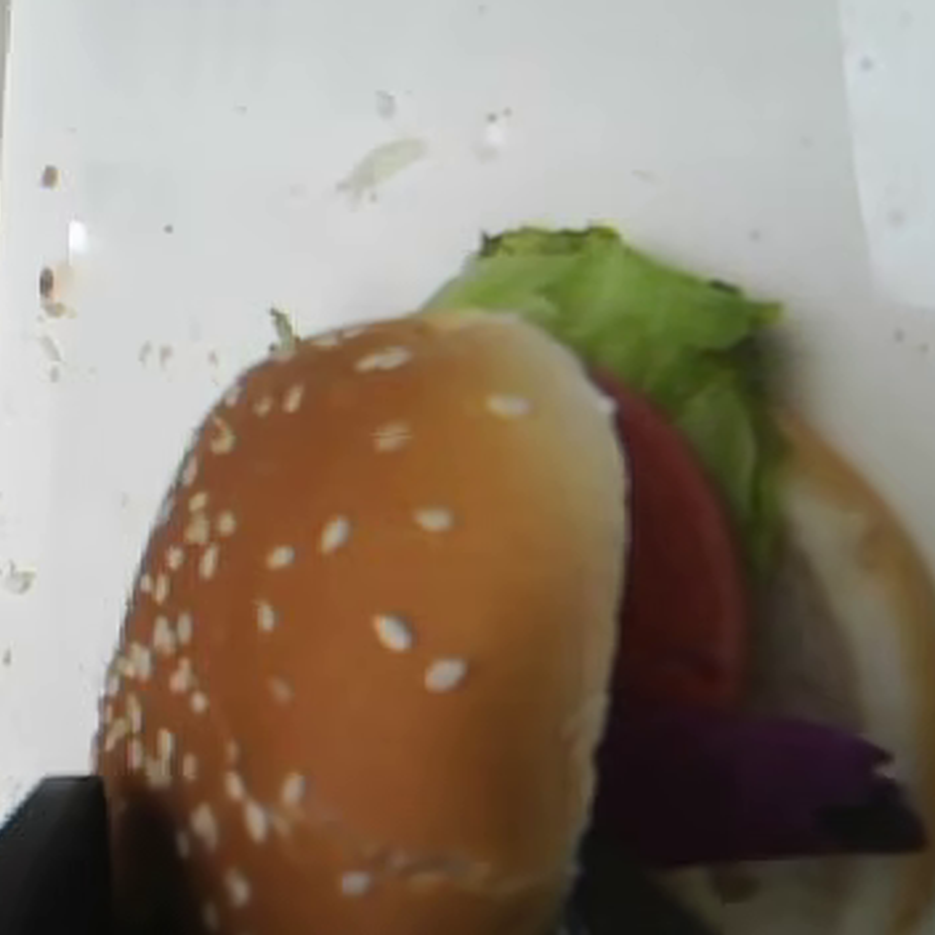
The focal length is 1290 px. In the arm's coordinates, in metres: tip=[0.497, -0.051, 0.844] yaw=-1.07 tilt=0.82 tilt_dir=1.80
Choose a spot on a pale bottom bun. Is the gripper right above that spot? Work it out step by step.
Pale bottom bun: pixel (872, 697)
Where the gripper would land: (305, 882)
Offset right in the image ≈ 0.027 m
Offset up in the image ≈ 0.012 m
Image right, in the arm's axes = (cos(yaw), sin(yaw)) = (cos(-1.07), sin(-1.07)) = (0.480, -0.877)
Image up, in the arm's axes = (-sin(yaw), cos(yaw)) = (0.877, 0.480)
Move = offset right × image right + offset up × image up = 0.027 × (0.480, -0.877) + 0.012 × (0.877, 0.480) = (0.023, -0.018) m
Goal = tip + move = (0.497, -0.051) + (0.023, -0.018) = (0.520, -0.069) m
Length of the move = √(0.023² + (-0.018)²) = 0.029 m
Lined up (within 0.02 m)? 0.029 ≥ 0.02, so no
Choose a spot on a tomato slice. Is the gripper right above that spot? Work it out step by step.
Tomato slice: pixel (676, 580)
Where the gripper would land: (305, 882)
Offset right in the image ≈ 0.013 m
Offset up in the image ≈ 0.025 m
Image right, in the arm's axes = (cos(yaw), sin(yaw)) = (cos(-1.07), sin(-1.07)) = (0.480, -0.877)
Image up, in the arm's axes = (-sin(yaw), cos(yaw)) = (0.877, 0.480)
Move = offset right × image right + offset up × image up = 0.013 × (0.480, -0.877) + 0.025 × (0.877, 0.480) = (0.028, 0.001) m
Goal = tip + move = (0.497, -0.051) + (0.028, 0.001) = (0.525, -0.050) m
Length of the move = √(0.028² + 0.001²) = 0.028 m
Lined up (within 0.02 m)? 0.028 ≥ 0.02, so no
